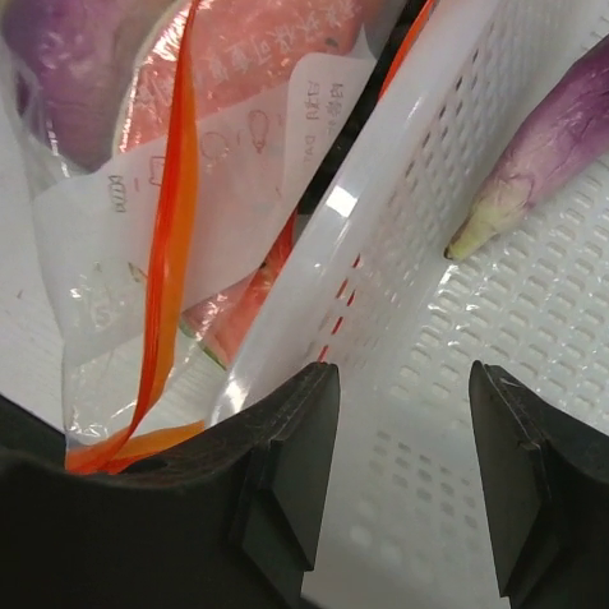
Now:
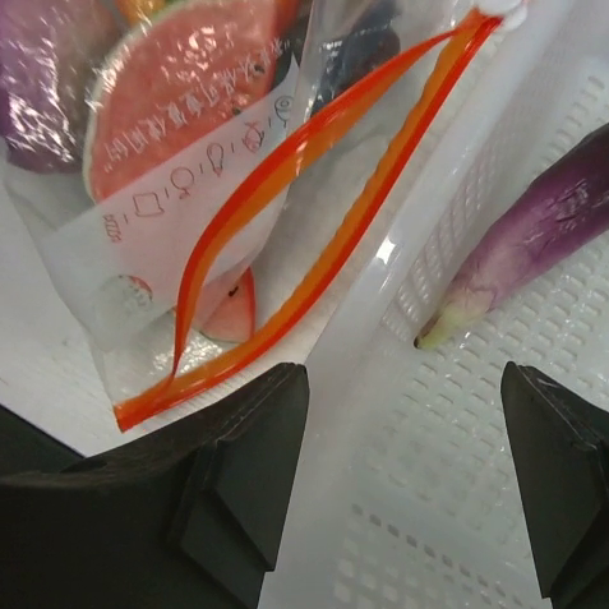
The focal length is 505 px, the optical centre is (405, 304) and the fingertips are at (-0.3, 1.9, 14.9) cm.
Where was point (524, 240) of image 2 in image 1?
[562, 119]
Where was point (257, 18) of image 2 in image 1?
out of view
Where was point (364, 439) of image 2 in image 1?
[390, 365]
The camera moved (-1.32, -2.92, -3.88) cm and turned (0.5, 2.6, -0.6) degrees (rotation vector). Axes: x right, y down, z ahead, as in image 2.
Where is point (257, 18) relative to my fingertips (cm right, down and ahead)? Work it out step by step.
Same point in image 1: out of view, so can't triangulate
Depth ≈ 19.8 cm
Right of the camera ≈ -5.9 cm
Down from the camera ≈ -11.4 cm
Offset = (right, down, depth) − fingertips = (-5.9, -11.4, 19.8) − (-0.3, 1.9, 14.9) = (-5.6, -13.3, 4.9) cm
Would closing now pinch that exact spot? no
